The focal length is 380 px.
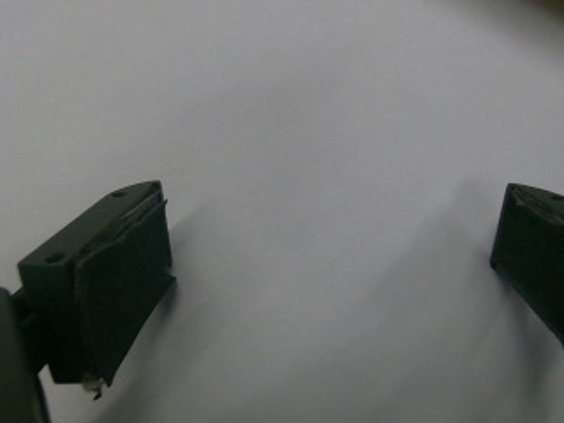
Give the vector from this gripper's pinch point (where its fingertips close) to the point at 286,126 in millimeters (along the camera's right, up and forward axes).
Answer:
(-10, 22, 13)

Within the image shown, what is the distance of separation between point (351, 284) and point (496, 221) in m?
0.046

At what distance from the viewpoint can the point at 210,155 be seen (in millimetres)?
117

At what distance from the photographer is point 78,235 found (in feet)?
0.226

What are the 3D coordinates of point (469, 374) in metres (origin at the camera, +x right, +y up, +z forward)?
(0.045, -0.039, 0.088)

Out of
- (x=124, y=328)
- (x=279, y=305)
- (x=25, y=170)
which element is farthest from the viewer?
(x=25, y=170)

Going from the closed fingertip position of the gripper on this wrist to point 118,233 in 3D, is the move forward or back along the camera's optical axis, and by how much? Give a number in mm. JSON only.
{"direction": "back", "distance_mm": 33}

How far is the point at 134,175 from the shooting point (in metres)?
0.115

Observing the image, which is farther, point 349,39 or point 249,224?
point 349,39

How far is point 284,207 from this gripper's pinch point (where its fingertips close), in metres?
0.012

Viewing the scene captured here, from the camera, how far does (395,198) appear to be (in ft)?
0.356

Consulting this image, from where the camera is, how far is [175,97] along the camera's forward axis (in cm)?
12.7

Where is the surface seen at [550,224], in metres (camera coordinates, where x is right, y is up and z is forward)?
(0.051, -0.003, 0.069)

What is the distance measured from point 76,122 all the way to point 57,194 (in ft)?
0.084

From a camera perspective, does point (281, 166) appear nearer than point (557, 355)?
No

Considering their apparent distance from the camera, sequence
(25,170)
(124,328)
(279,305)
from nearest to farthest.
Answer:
(124,328) → (279,305) → (25,170)

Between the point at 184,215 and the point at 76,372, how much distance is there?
5.1 centimetres

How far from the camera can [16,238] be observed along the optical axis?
108 millimetres

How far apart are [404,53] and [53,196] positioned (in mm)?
121

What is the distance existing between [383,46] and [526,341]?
0.103 m

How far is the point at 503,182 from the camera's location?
109 millimetres

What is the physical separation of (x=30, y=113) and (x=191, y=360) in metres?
0.095

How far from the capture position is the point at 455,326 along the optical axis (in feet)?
0.305

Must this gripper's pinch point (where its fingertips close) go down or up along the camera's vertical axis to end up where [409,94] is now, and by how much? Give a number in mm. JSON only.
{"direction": "up", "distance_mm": 34}

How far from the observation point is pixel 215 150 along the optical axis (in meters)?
0.118

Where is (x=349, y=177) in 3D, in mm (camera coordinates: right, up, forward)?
(20, 10, 112)

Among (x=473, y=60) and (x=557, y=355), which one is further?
(x=473, y=60)
